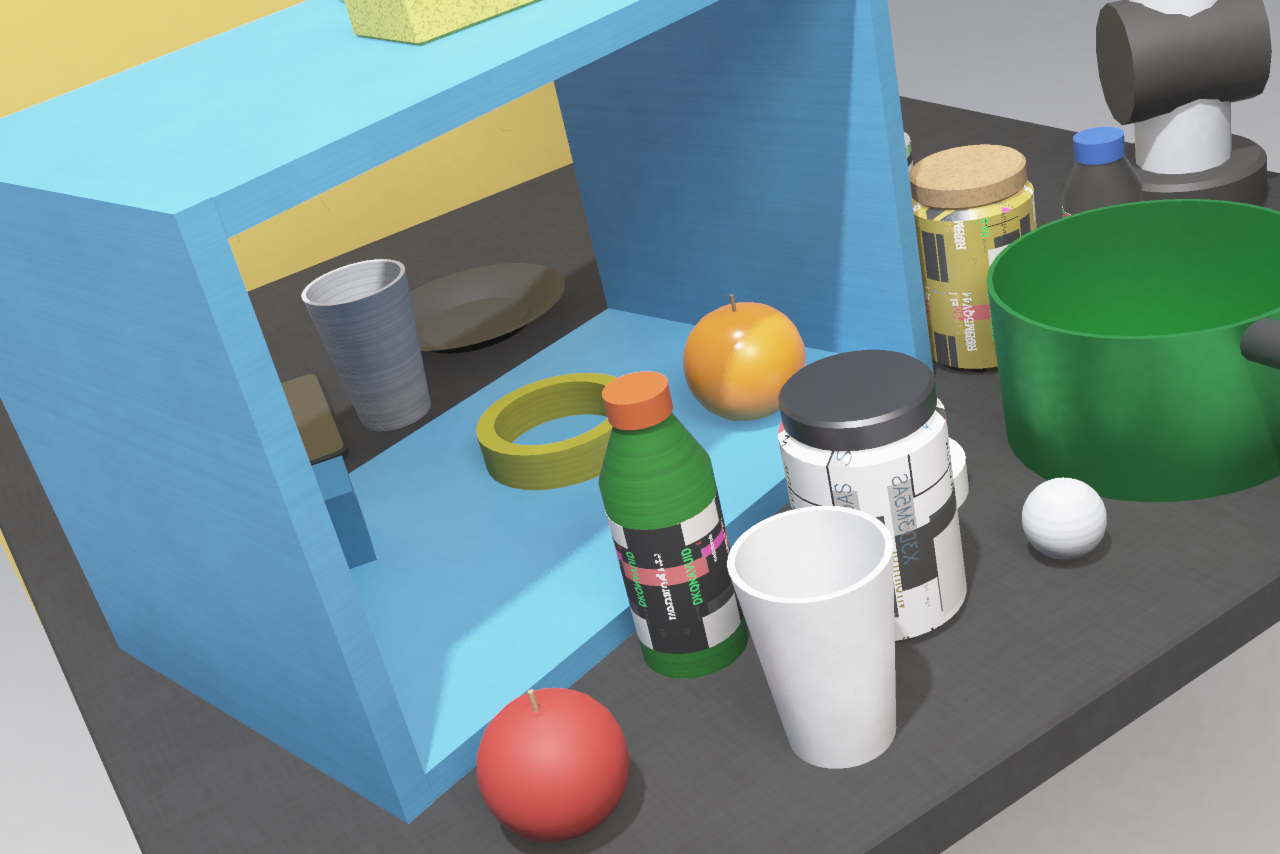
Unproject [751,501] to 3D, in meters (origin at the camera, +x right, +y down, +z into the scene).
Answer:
(0.060, 0.040, 0.784)

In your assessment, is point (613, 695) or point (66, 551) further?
point (66, 551)

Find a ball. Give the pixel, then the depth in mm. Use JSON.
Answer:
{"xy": [1064, 518], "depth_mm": 685}

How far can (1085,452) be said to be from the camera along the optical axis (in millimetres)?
739

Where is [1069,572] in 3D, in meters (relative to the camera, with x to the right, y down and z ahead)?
(0.208, 0.070, 0.699)

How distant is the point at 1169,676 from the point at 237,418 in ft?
1.372

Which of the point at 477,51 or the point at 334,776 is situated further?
the point at 334,776

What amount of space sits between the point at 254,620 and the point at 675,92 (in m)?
0.433

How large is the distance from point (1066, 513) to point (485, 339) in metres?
0.485

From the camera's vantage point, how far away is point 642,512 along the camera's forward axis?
25.38 inches

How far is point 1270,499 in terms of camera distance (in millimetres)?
716

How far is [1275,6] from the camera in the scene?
3.864 metres

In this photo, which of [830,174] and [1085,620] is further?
[830,174]

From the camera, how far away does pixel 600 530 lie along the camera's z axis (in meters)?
0.790

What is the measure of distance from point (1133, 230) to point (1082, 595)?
255mm

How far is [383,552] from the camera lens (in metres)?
0.817

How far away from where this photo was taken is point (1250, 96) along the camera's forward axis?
981 millimetres

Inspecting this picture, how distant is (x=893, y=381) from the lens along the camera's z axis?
25.41 inches
